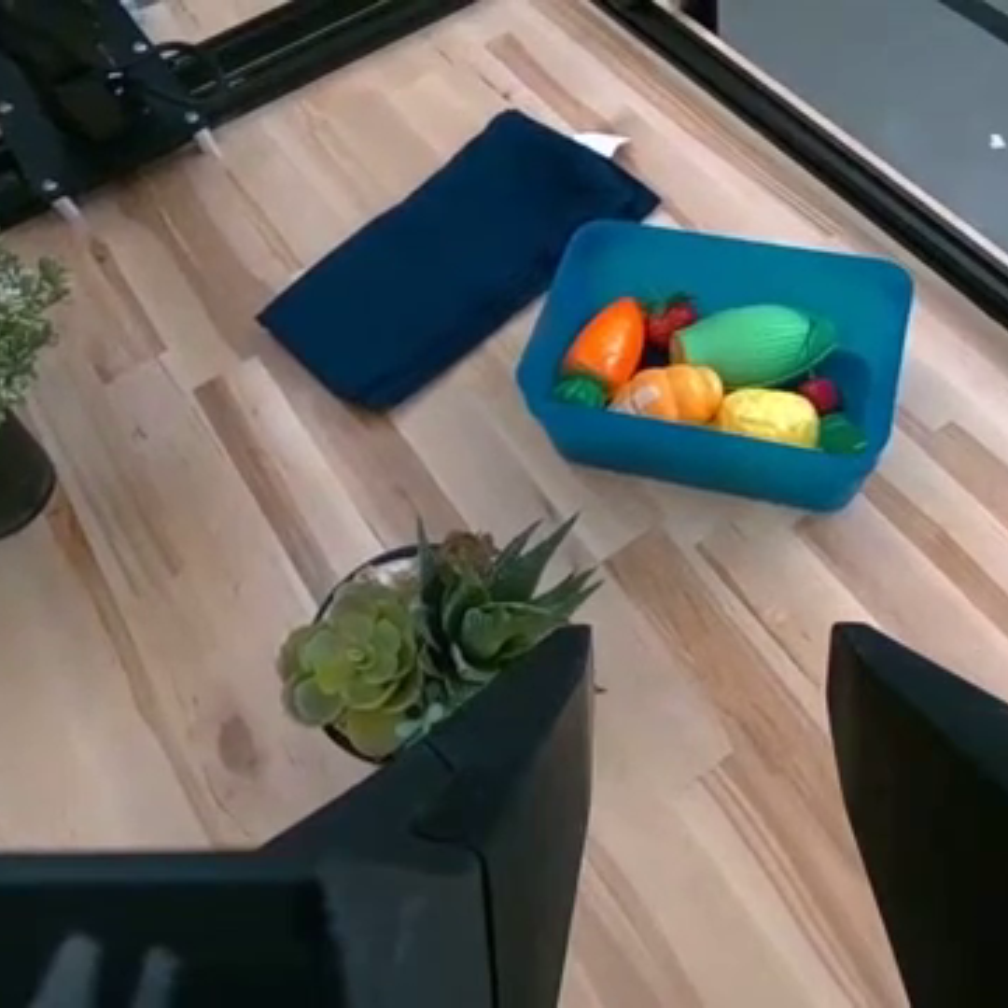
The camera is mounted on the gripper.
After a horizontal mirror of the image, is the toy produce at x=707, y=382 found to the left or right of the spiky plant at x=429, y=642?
left
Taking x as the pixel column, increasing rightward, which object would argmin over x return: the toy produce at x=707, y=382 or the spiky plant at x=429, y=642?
the spiky plant
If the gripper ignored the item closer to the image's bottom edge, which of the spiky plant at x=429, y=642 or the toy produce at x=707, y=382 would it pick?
the toy produce
